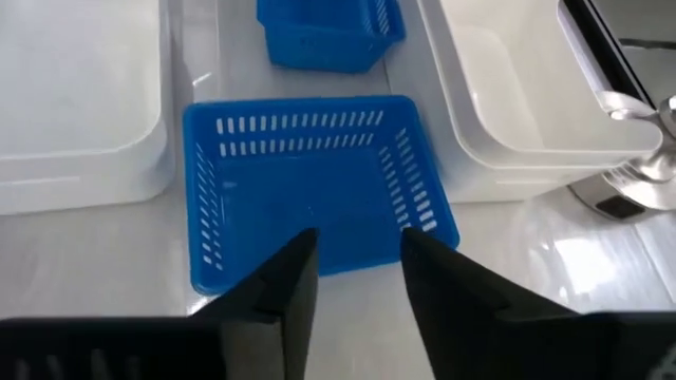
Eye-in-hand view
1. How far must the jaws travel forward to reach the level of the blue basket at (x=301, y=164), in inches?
Something like 6.2 inches.
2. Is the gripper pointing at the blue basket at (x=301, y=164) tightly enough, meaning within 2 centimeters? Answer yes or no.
No
